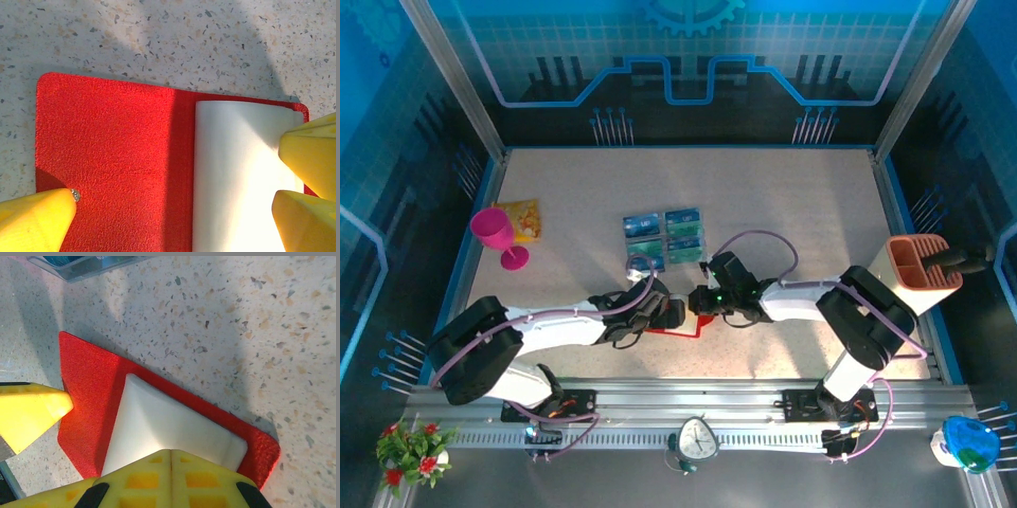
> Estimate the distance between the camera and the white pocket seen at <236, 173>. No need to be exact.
About 105 millimeters
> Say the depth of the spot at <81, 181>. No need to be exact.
About 93 millimeters
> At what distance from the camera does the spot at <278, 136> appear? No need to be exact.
About 114 millimeters
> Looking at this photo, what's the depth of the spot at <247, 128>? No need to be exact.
About 107 millimeters
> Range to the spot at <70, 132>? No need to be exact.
About 92 millimeters
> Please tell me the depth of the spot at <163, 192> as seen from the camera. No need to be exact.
About 105 millimeters
